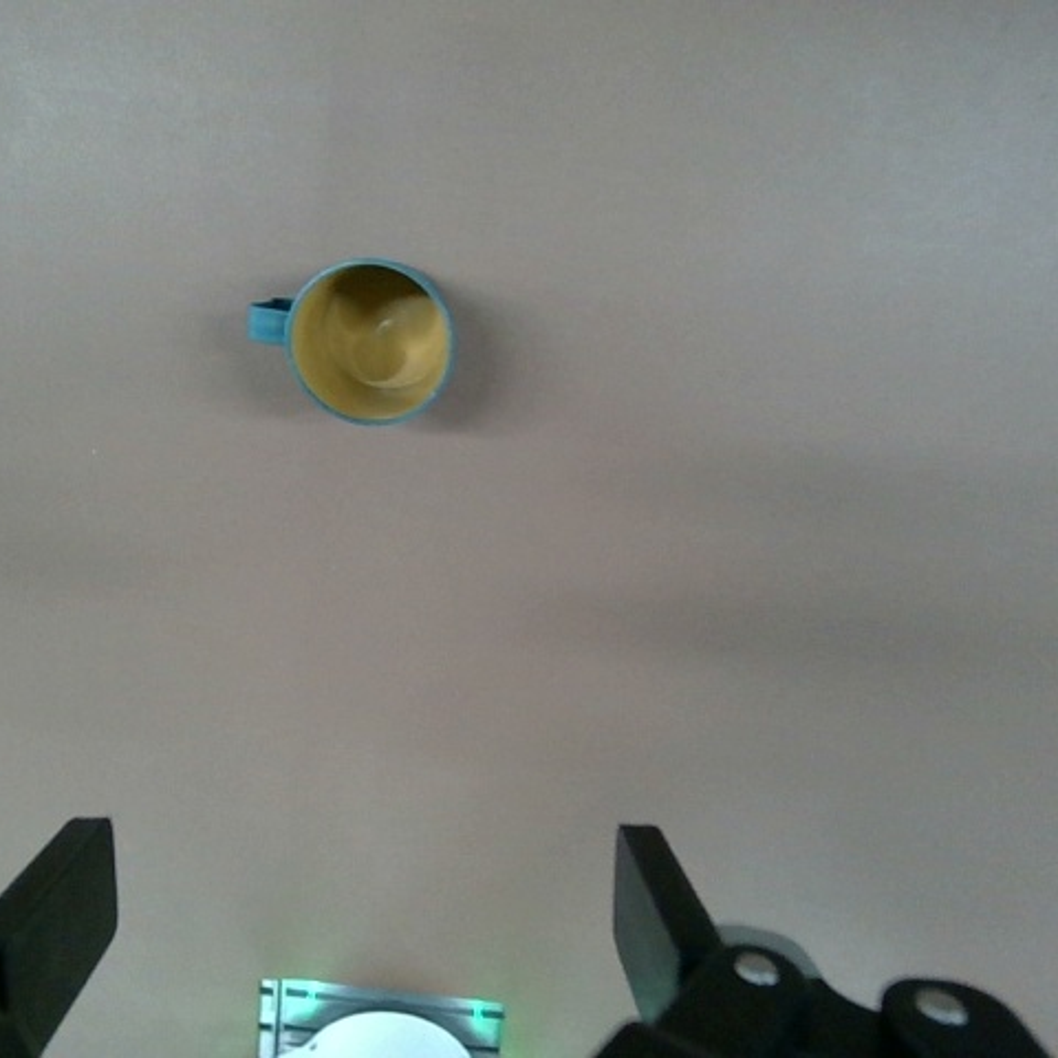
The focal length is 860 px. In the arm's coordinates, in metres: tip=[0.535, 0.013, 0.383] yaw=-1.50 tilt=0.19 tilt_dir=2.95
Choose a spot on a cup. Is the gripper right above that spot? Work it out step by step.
Cup: pixel (366, 331)
Spot straight below the gripper: (434, 446)
Gap right in the picture ≈ -0.040 m
Gap up in the picture ≈ 0.071 m
Picture right, in the arm's axes = (cos(yaw), sin(yaw)) = (cos(-1.50), sin(-1.50)) = (0.071, -0.997)
Picture up, in the arm's axes = (-sin(yaw), cos(yaw)) = (0.997, 0.071)
Move = gap right × picture right + gap up × picture up = -0.040 × (0.071, -0.997) + 0.071 × (0.997, 0.071) = (0.068, 0.045) m
New position = tip + move = (0.535, 0.013) + (0.068, 0.045) = (0.603, 0.058) m
Distance to move = √(0.068² + 0.045²) = 0.082 m
Lined up (within 0.02 m)? 0.082 ≥ 0.02, so no
